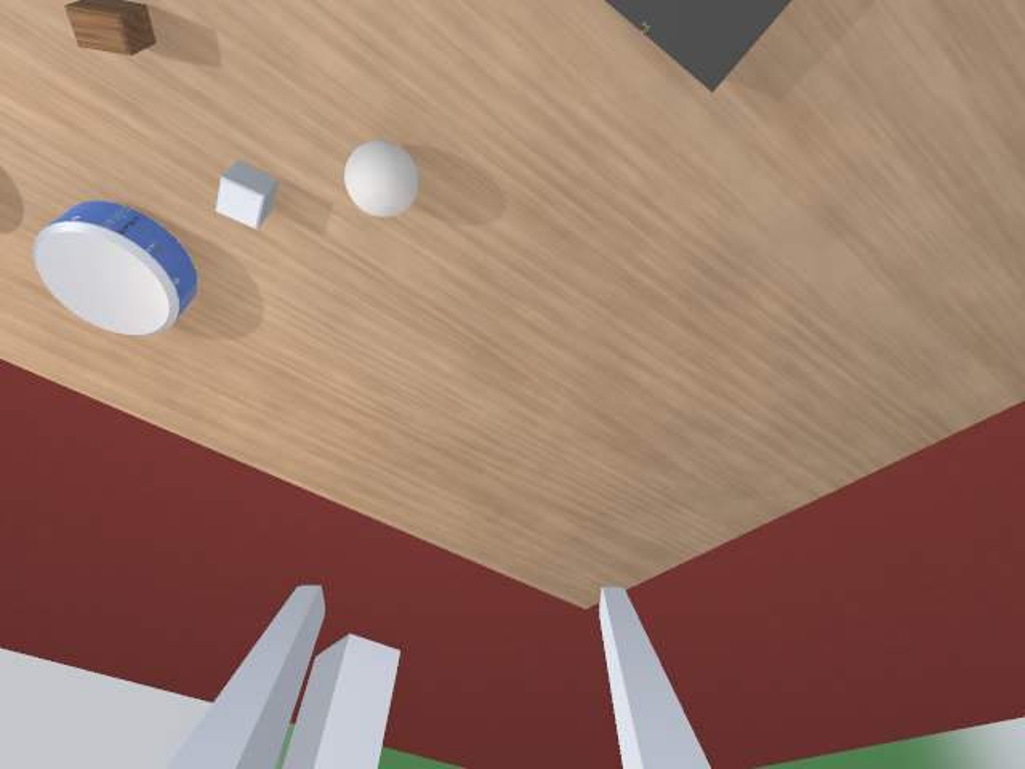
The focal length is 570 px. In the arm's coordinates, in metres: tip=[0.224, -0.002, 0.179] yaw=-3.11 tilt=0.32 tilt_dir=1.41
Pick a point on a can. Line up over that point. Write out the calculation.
Can: pixel (116, 268)
Spot straight below the gripper: (520, 150)
Gap right in the image: about -0.243 m
Gap up in the image: about -0.065 m
Image right, in the arm's axes = (cos(yaw), sin(yaw)) = (cos(-3.11), sin(-3.11)) = (-1.000, -0.032)
Image up, in the arm's axes = (-sin(yaw), cos(yaw)) = (0.032, -1.000)
Move = gap right * image right + gap up * image up = -0.243 * (-1.000, -0.032) + (-0.065) * (0.032, -1.000) = (0.241, 0.073) m
New position = tip + move = (0.224, -0.002) + (0.241, 0.073) = (0.465, 0.071) m
Length of the move = sqrt(0.241^2 + 0.073^2) = 0.252 m
Lined up before the move (within 0.02 m)? 0.252 >= 0.02, so no
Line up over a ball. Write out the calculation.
Ball: pixel (381, 178)
Spot straight below the gripper: (520, 150)
Gap right in the image: about -0.070 m
Gap up in the image: about -0.002 m
Image right, in the arm's axes = (cos(yaw), sin(yaw)) = (cos(-3.11), sin(-3.11)) = (-1.000, -0.032)
Image up, in the arm's axes = (-sin(yaw), cos(yaw)) = (0.032, -1.000)
Move = gap right * image right + gap up * image up = -0.070 * (-1.000, -0.032) + (-0.002) * (0.032, -1.000) = (0.070, 0.004) m
New position = tip + move = (0.224, -0.002) + (0.070, 0.004) = (0.294, 0.002) m
Length of the move = sqrt(0.070^2 + 0.004^2) = 0.070 m
Lined up before the move (within 0.02 m)? 0.070 >= 0.02, so no
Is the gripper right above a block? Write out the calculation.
Block: pixel (245, 194)
Spot straight below the gripper: (520, 150)
Gap right in the image: about -0.153 m
Gap up in the image: about -0.020 m
Image right, in the arm's axes = (cos(yaw), sin(yaw)) = (cos(-3.11), sin(-3.11)) = (-1.000, -0.032)
Image up, in the arm's axes = (-sin(yaw), cos(yaw)) = (0.032, -1.000)
Move = gap right * image right + gap up * image up = -0.153 * (-1.000, -0.032) + (-0.020) * (0.032, -1.000) = (0.152, 0.025) m
New position = tip + move = (0.224, -0.002) + (0.152, 0.025) = (0.376, 0.023) m
Length of the move = sqrt(0.152^2 + 0.025^2) = 0.154 m
Lined up (within 0.02 m)? 0.154 >= 0.02, so no
